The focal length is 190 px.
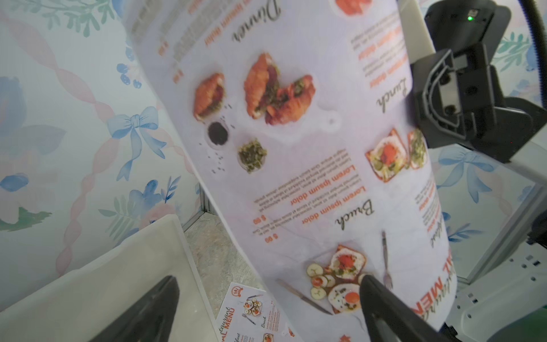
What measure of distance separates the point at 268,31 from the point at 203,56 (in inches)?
1.23

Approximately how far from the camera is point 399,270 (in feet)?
0.391

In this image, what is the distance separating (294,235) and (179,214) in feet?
2.409

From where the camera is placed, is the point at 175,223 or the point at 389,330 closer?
the point at 389,330

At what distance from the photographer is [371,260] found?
0.379 ft

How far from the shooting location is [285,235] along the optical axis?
112 mm

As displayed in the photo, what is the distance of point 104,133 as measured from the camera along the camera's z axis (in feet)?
1.440

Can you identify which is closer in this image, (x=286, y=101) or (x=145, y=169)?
(x=286, y=101)

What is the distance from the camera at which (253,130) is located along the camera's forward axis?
96 millimetres

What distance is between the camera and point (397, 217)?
11.5cm

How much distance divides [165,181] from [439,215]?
0.692 metres

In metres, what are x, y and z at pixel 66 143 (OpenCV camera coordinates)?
(-0.403, -0.058, 0.378)

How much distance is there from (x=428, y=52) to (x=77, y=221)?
0.645 meters

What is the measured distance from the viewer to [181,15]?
86 mm

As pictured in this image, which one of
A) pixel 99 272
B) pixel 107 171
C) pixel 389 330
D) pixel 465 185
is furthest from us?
pixel 465 185

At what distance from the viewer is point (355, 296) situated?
12.1cm

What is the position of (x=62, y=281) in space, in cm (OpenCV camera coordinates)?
(-25.2, 12.2, 23.2)

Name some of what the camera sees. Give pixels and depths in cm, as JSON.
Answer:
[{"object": "menus", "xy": [248, 314], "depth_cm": 49.4}]
